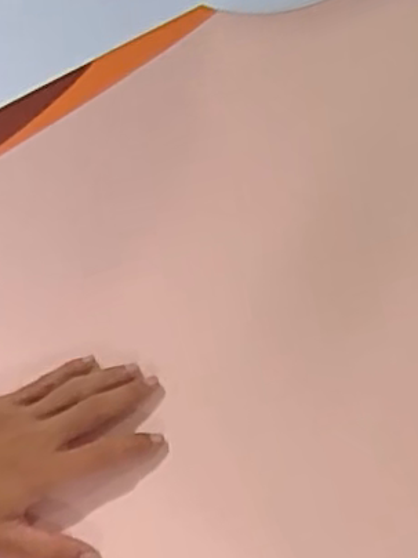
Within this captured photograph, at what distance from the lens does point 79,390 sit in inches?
21.85

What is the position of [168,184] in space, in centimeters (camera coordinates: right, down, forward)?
(-3.4, -7.9, 66.0)

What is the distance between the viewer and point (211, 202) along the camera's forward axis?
659 mm

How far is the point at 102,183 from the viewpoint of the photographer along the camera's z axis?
656mm

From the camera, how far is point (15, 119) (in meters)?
0.66

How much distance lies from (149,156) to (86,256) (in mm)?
99

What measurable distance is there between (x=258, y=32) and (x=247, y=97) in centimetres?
6.3

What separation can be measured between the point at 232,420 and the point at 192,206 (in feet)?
0.57

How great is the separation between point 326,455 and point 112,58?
0.37 m

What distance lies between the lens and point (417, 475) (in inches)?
23.29

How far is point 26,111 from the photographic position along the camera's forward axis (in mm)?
660

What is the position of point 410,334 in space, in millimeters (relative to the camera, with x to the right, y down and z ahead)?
(149, 41, 624)

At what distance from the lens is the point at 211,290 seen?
2.113ft

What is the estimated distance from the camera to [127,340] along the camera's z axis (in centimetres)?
62.5

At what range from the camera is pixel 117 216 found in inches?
25.77

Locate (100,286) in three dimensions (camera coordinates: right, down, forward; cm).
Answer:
(-8.8, 0.6, 63.6)

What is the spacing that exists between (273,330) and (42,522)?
0.740ft

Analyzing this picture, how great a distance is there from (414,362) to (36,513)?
0.971ft
